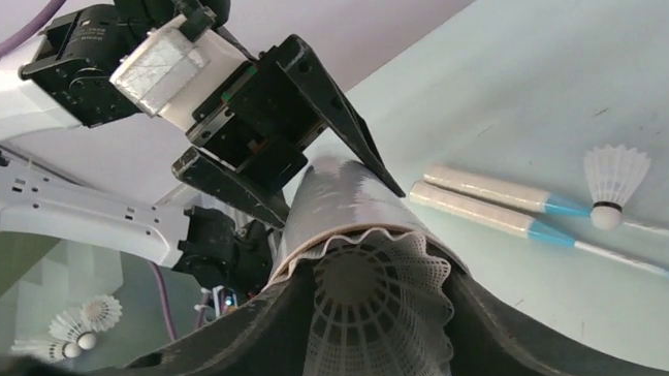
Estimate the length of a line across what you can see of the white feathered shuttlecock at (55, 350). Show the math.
True size ≈ 12.0 cm
Edges: (11, 349), (80, 352)
Size in pixels = √((80 - 11)² + (352 - 349)²) = 69 px
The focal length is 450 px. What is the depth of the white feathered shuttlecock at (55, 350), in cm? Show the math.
Depth = focal length · true size / size in pixels = 450 · 12.0 / 69 = 78.3 cm
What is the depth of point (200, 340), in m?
0.09
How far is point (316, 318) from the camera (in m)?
0.16
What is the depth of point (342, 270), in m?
0.17
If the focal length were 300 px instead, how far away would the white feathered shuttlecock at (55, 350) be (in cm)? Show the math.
Depth = focal length · true size / size in pixels = 300 · 12.0 / 69 = 52.2 cm
